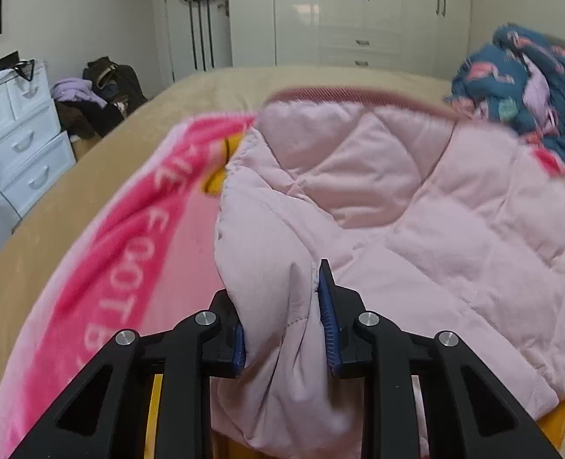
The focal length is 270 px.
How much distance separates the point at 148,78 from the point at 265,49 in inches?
54.43

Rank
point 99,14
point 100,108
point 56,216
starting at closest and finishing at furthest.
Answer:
point 56,216 → point 100,108 → point 99,14

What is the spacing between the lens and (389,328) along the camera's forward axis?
7.0cm

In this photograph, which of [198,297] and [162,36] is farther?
[162,36]

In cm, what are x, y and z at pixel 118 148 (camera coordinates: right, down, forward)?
(-39.2, -18.3, 52.3)

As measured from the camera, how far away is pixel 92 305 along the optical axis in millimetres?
218

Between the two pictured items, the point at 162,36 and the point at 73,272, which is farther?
the point at 162,36

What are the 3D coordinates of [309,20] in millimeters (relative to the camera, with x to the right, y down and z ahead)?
(237, -1797, 1775)

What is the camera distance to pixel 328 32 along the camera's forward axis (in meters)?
1.85

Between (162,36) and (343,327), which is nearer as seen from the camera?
(343,327)

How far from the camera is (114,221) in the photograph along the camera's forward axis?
0.29 metres

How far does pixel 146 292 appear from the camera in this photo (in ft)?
0.79

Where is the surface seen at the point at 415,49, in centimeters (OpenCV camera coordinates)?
(128.8, -169.0, 187.7)

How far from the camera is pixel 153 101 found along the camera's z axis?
0.82 m

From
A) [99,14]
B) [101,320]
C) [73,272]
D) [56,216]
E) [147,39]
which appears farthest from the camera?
[147,39]

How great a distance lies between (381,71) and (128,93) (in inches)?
65.35

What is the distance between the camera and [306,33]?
6.119ft

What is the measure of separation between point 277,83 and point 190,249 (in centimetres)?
88.0

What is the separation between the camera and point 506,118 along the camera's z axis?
1.822 ft

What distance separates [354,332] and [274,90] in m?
0.93

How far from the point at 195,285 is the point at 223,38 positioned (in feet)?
9.90

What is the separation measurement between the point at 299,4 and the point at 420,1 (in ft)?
3.84

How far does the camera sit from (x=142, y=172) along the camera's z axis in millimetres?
397
